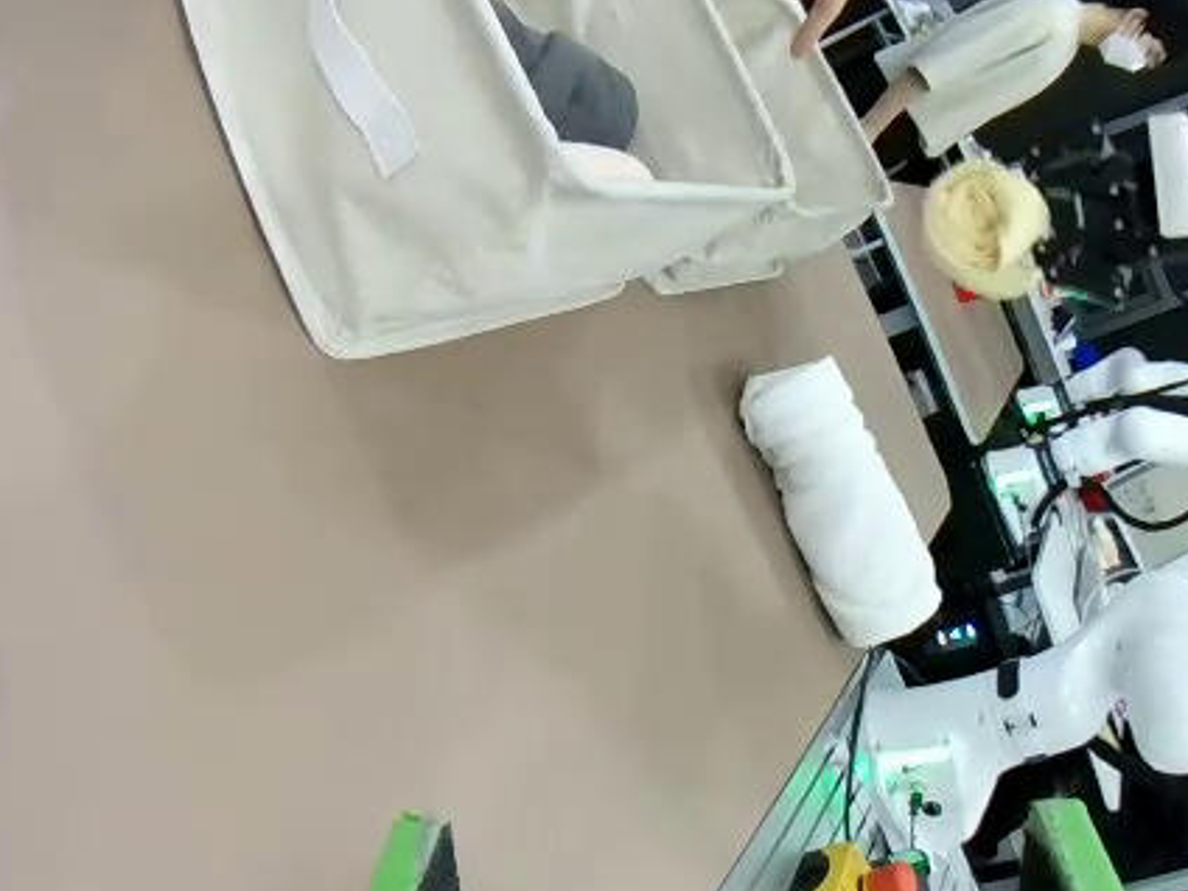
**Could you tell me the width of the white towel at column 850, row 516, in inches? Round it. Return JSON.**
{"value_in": 3}

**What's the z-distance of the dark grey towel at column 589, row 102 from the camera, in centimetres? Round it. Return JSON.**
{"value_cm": 52}

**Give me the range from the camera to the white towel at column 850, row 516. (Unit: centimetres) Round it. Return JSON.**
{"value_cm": 71}

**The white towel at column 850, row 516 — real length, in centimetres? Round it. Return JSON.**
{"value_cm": 21}

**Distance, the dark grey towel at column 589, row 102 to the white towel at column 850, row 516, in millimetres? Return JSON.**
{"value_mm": 336}

